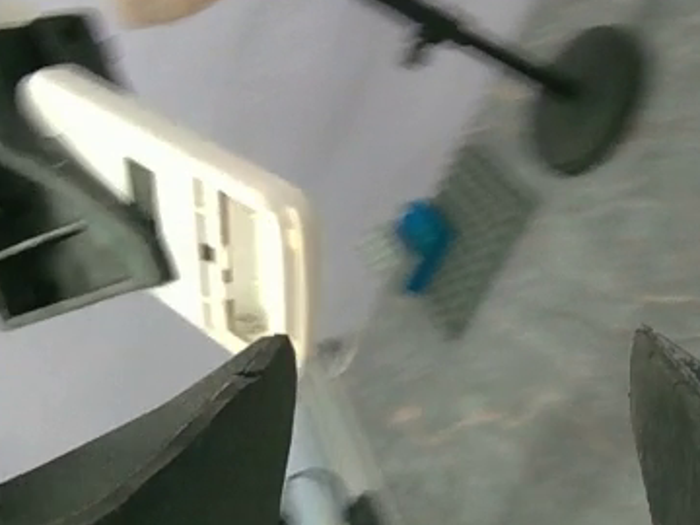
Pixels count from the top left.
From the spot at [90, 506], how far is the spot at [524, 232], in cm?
56.6 centimeters.
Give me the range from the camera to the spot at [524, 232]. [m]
0.622 meters.
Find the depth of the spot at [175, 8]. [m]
0.484 meters.
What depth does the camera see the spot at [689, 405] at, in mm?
104 millimeters.
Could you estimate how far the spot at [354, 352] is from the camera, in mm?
813 millimeters.
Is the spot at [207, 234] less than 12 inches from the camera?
Yes.
